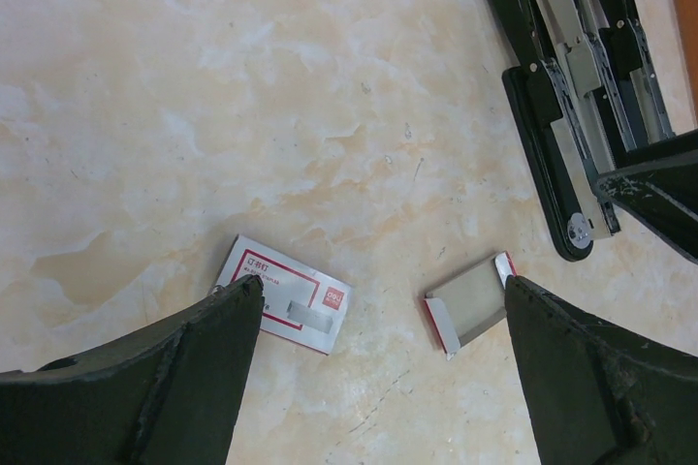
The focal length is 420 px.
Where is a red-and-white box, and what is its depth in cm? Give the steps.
Location: (286, 305)
Edge pixels: (222, 268), (343, 323)
Apparent span = sqrt((343 - 222)**2 + (323 - 268)**2) = 133 px
Real span ~ 6.8 cm
Depth = focal length * real span / apparent span = 420 * 6.8 / 133 = 21.5 cm
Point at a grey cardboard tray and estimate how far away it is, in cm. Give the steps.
Location: (463, 310)
Edge pixels: (459, 273), (490, 327)
Apparent span = sqrt((490 - 459)**2 + (327 - 273)**2) = 62 px
Real span ~ 4.3 cm
Depth = focal length * real span / apparent span = 420 * 4.3 / 62 = 29.1 cm
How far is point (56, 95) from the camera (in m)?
0.186
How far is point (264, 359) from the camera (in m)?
0.215
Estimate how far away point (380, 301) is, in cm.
25.0
